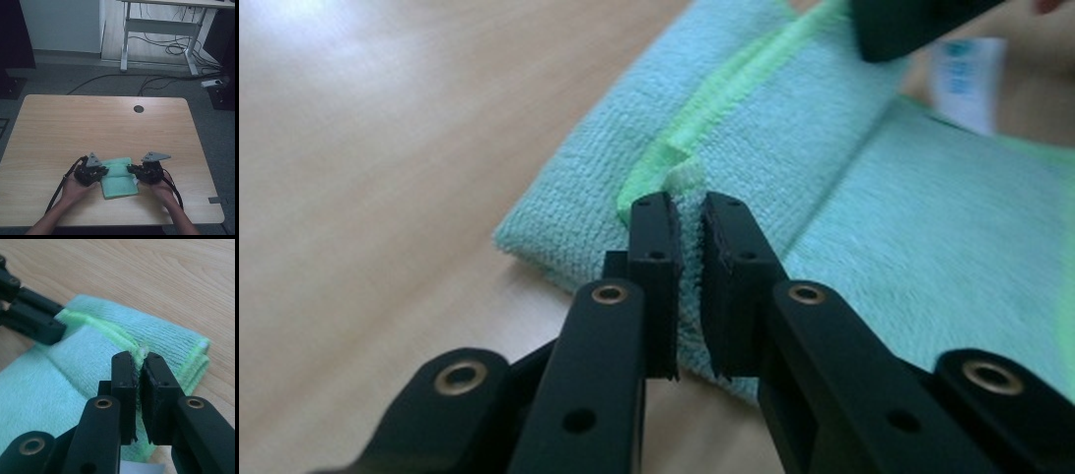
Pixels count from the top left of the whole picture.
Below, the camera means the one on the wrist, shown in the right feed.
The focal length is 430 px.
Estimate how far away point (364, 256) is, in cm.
11.9
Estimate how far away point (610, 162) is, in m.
0.106
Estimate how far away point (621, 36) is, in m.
0.174
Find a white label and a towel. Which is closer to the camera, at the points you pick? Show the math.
White label: at (967, 79), depth ≈ 17.6 cm
Towel: at (848, 228), depth ≈ 12.3 cm
Compare the depths: 12.3 < 17.6
Closer to the camera: towel
